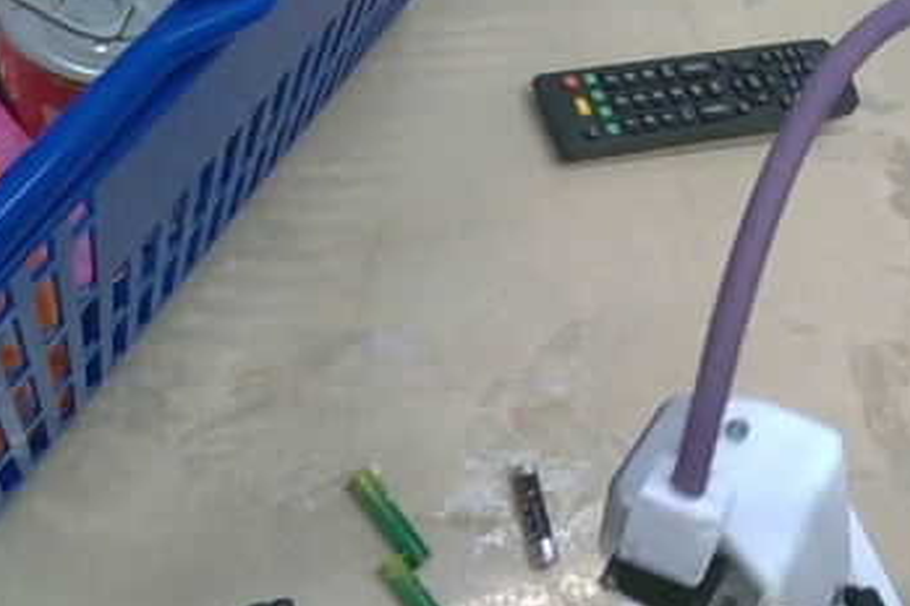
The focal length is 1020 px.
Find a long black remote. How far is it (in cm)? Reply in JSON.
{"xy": [665, 103], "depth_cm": 51.4}
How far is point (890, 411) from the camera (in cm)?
52.1
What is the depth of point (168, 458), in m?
0.383
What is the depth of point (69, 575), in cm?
35.6
